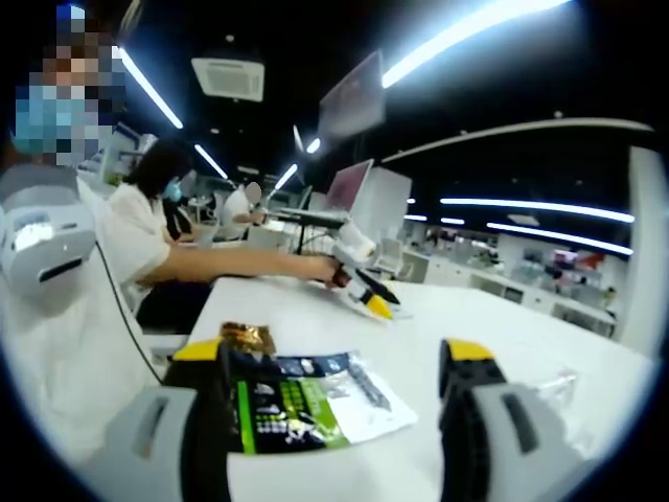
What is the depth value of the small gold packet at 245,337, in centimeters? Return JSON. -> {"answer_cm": 22.1}
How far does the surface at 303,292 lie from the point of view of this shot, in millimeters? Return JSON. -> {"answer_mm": 444}
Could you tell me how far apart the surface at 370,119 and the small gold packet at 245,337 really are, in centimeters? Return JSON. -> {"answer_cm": 75.0}
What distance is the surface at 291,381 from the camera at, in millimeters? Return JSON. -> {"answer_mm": 166}
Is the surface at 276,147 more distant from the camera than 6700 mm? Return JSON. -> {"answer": false}
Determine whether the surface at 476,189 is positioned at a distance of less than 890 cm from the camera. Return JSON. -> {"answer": true}
